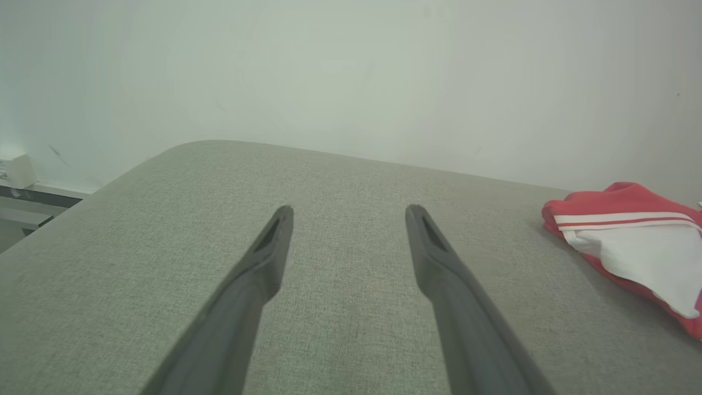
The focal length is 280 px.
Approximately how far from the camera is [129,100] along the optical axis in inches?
23.90

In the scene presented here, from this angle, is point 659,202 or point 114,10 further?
point 114,10

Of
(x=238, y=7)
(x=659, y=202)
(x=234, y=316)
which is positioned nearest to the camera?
(x=234, y=316)

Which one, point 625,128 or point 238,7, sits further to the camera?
point 625,128

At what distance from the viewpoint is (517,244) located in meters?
0.307

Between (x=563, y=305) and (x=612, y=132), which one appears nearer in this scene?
(x=563, y=305)

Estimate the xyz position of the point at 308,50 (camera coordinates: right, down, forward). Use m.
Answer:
(-0.085, -0.293, 0.559)

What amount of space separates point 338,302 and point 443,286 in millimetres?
160

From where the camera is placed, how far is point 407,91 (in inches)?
23.25

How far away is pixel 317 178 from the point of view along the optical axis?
1.246ft

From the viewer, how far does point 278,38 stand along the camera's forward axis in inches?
21.70

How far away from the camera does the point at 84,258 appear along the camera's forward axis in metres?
0.226

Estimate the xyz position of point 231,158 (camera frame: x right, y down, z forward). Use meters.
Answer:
(-0.178, -0.059, 0.418)

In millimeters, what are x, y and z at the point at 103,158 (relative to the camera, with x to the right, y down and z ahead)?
(-614, -99, 669)

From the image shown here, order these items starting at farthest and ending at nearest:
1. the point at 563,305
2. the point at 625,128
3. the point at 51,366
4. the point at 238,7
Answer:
the point at 625,128, the point at 238,7, the point at 563,305, the point at 51,366

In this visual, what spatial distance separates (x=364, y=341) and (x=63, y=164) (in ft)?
2.988

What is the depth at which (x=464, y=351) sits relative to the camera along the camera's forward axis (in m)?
0.062

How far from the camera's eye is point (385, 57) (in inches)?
22.18

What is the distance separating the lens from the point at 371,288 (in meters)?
0.233

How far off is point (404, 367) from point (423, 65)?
551 mm

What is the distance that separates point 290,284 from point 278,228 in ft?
0.492

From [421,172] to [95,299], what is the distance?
1.371ft

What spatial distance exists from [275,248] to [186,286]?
0.175 metres
